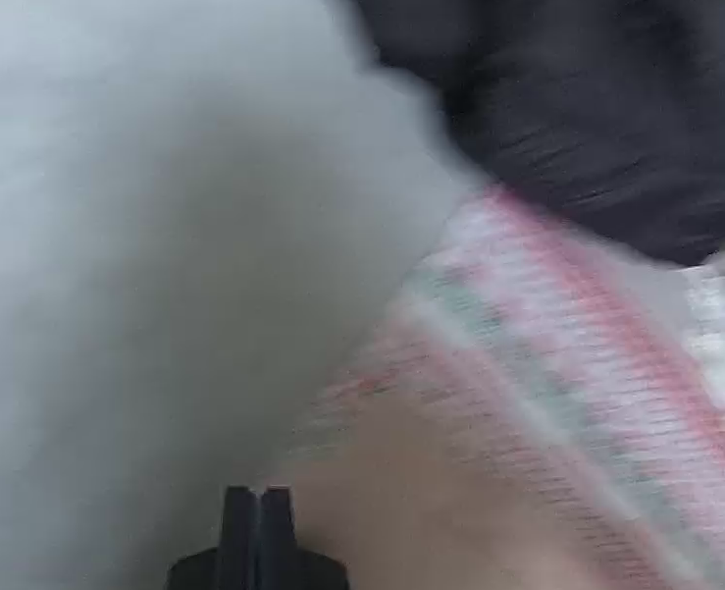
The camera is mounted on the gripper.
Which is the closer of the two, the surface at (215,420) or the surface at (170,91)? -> the surface at (215,420)
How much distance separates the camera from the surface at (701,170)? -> 0.39 m
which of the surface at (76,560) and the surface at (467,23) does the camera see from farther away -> the surface at (467,23)
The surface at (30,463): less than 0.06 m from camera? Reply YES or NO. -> NO
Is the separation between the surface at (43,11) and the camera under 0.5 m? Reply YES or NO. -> YES
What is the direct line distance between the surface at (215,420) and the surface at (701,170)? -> 0.39 m
